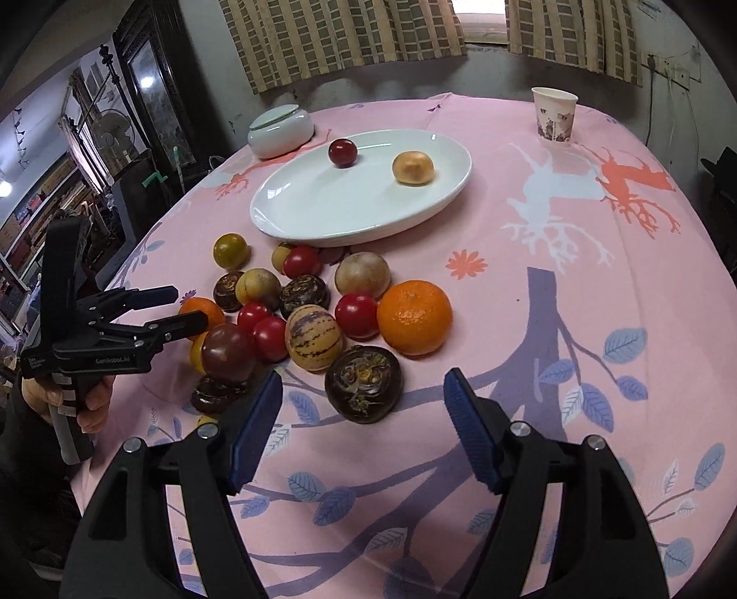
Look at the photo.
**Question:** Can you tell if the surface at (275, 138) is closer to the camera than the surface at (339, 415)?
**Answer:** Nope.

**Question:** Under 0.06 meters from the camera, the dark round fruit at (363, 384)?
**Answer:** Nope.

**Question:** Give the depth of the surface at (223, 94) relative to the camera.
**Answer:** 1.076 meters.

**Question:** What's the z-distance of the surface at (576, 305) from the camera?
**Answer:** 0.164 meters.

**Question:** What distance separates the surface at (431, 344) from the camera?
**Answer:** 0.159 meters.

